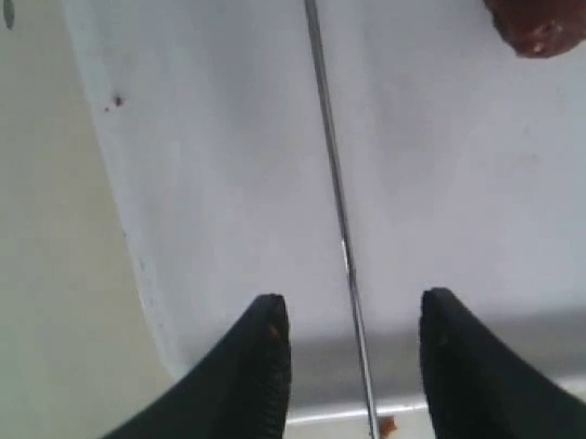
Break down the path from the hand to the tray at <218, 183> into its three gripper-frame parts. (Unit: centimetres) Round it.
left by 3 centimetres, up by 2 centimetres, forward by 3 centimetres

